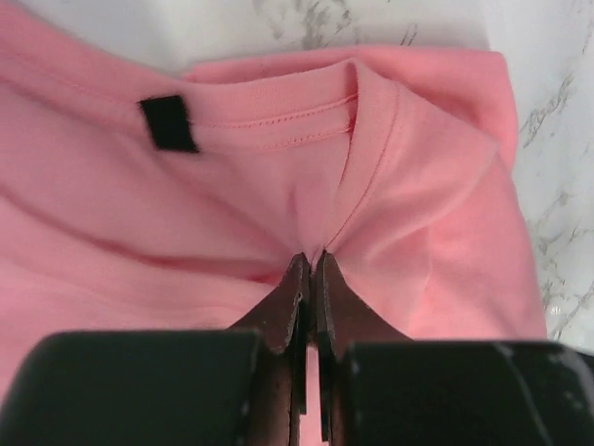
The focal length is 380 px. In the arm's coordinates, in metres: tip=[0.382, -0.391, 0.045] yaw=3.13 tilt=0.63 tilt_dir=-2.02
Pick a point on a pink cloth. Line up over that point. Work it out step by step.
Pink cloth: at (369, 155)
Spot straight below the gripper: (308, 253)
Offset right in the picture ≈ 0.024 m
Offset up in the picture ≈ 0.039 m
Picture right, in the arm's axes = (cos(yaw), sin(yaw)) = (cos(3.13), sin(3.13)) = (-1.000, 0.012)
Picture up, in the arm's axes = (-sin(yaw), cos(yaw)) = (-0.012, -1.000)
Move = offset right · picture right + offset up · picture up = 0.024 · (-1.000, 0.012) + 0.039 · (-0.012, -1.000) = (-0.024, -0.039) m
Goal = tip + move = (0.382, -0.391) + (-0.024, -0.039) = (0.358, -0.430) m
Distance to move = √((-0.024)² + (-0.039)²) = 0.046 m
Lined up already (within 0.02 m)? 0.046 ≥ 0.02, so no
